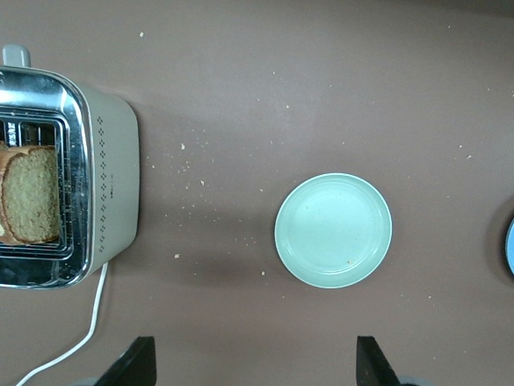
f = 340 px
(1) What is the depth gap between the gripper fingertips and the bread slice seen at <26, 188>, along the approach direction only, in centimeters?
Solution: 19.7 centimeters
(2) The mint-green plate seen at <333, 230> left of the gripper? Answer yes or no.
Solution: no
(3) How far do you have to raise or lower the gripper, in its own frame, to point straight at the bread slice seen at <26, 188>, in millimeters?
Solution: 73 millimeters up
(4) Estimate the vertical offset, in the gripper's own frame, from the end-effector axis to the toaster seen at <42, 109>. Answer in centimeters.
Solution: 15.7 centimeters up
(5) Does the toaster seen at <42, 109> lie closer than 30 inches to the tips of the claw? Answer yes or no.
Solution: yes
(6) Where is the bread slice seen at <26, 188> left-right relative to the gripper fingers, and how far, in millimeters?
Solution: 255 millimeters left
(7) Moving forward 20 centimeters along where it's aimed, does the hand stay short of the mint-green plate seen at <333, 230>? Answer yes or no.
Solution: yes
